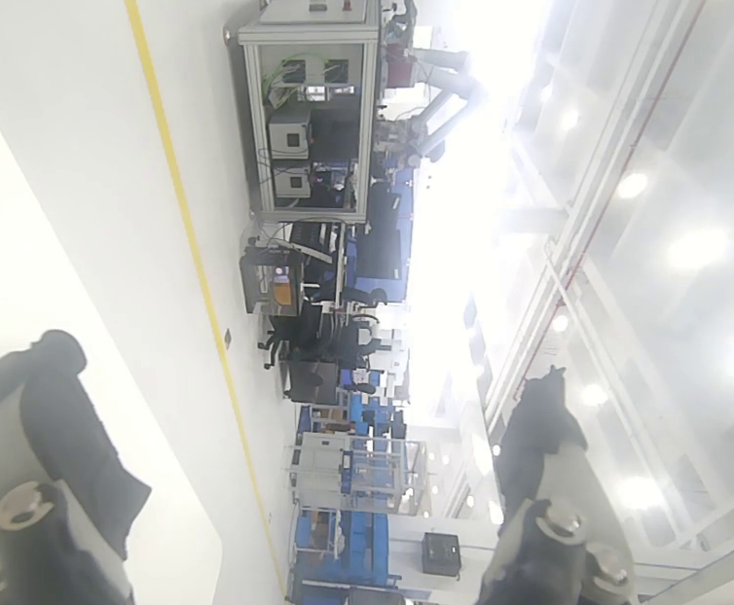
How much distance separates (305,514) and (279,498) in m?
1.163

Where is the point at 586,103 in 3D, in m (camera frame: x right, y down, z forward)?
(2.635, -2.368, 6.231)

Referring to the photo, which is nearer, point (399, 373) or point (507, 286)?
point (399, 373)

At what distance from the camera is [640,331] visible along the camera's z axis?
5187mm

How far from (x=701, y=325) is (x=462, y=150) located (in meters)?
3.233

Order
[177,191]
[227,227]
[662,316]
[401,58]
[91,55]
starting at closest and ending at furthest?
[91,55]
[177,191]
[227,227]
[401,58]
[662,316]

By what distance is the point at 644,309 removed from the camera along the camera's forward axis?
16.972 ft

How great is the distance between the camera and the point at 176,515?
22.78 inches

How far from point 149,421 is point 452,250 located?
230.56 inches

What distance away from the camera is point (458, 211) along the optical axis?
6090mm

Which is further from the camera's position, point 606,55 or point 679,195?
point 606,55

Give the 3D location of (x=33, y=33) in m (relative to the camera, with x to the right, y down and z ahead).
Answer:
(-0.934, -0.735, 1.216)

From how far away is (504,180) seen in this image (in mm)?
6465

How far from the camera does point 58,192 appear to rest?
1.288 metres

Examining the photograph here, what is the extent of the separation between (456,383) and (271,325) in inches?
140.32

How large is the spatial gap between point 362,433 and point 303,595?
2325mm

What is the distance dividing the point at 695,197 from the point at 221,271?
4536mm

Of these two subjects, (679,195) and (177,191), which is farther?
(679,195)

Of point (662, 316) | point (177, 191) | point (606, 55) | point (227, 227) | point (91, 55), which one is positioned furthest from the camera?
point (606, 55)

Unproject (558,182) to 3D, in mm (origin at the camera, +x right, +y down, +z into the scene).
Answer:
(2496, -1524, 6562)

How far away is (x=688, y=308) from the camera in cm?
467.3

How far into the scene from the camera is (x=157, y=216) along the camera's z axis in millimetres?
1918

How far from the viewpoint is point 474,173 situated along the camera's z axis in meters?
6.132
